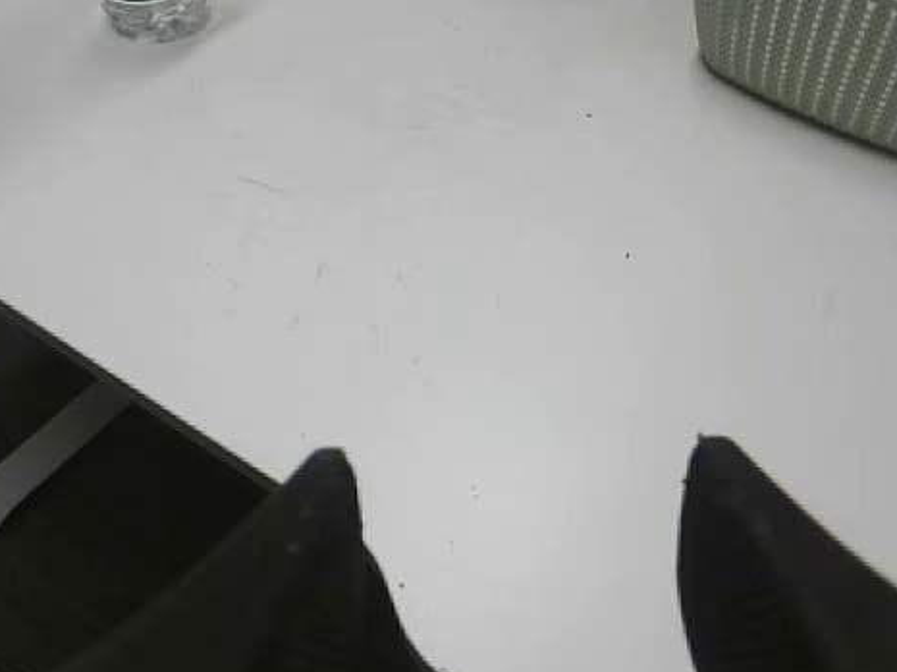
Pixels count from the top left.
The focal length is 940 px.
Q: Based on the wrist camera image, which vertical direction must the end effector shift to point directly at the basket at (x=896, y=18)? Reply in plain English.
For the fingers to point right at the basket at (x=896, y=18), the wrist-cam view says move up.
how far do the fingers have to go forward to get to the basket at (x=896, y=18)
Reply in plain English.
The axial distance from the jaws to the basket at (x=896, y=18) is 13.7 in.
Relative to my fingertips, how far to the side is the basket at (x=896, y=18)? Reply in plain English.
The off-center distance of the basket at (x=896, y=18) from the gripper centerline is 6.9 in to the right.
